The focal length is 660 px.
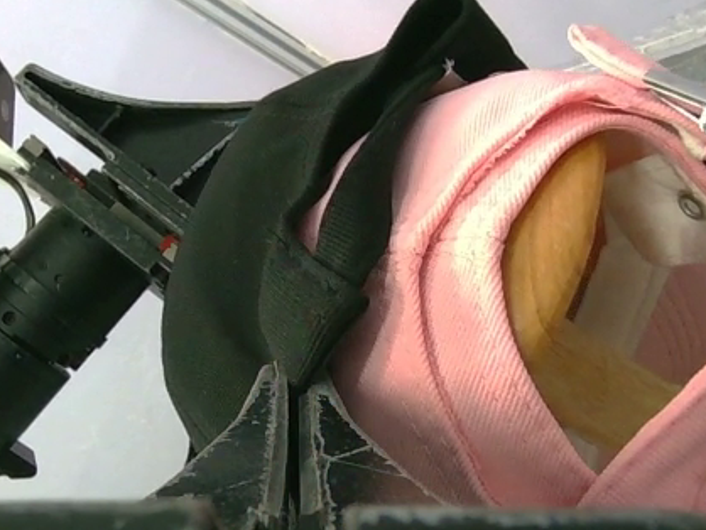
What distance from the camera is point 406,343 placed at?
132 millimetres

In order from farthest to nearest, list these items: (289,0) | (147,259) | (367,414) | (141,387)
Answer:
(141,387) → (289,0) → (147,259) → (367,414)

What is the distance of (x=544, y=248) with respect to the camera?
0.452ft

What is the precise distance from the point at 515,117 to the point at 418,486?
0.085 metres

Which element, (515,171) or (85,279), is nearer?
(515,171)

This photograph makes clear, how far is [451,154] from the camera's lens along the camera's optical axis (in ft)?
0.469

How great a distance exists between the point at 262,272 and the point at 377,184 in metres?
0.033

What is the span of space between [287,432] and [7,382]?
0.211 meters

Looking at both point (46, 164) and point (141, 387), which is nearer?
point (46, 164)

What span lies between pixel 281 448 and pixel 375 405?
43mm

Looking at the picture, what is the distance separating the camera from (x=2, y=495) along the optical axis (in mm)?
773

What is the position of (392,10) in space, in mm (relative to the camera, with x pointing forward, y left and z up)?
(675, -38, 251)

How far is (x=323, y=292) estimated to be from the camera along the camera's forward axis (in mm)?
137

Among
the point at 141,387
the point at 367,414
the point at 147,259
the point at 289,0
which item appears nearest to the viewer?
the point at 367,414

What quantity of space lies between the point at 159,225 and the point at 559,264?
18.6cm

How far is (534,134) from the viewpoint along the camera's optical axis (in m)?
0.140

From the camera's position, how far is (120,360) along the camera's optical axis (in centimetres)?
82.0

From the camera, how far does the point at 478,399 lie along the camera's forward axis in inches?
5.00

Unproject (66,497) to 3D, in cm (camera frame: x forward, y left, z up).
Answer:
(79.8, 36.7, -29.7)

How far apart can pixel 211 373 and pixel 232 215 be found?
0.134 ft

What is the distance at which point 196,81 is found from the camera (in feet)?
2.780

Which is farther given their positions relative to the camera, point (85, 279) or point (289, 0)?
point (289, 0)

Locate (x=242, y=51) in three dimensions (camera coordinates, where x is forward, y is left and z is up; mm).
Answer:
(866, 145, 276)
